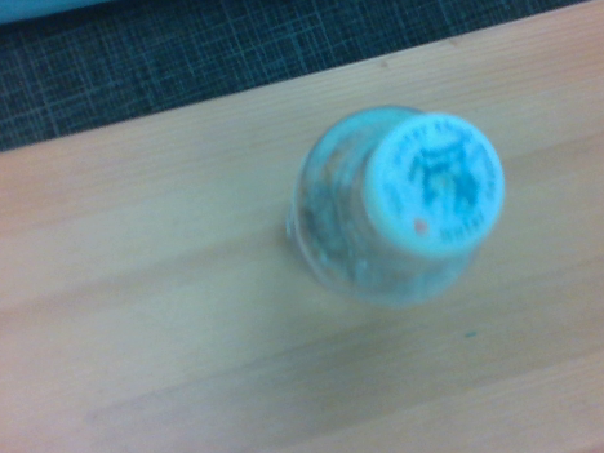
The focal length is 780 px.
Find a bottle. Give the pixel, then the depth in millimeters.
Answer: (x=436, y=183), 214 mm
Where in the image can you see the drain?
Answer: No drain visible
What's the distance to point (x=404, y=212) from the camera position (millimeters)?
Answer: 214 mm
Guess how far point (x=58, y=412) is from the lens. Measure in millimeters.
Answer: 409 mm
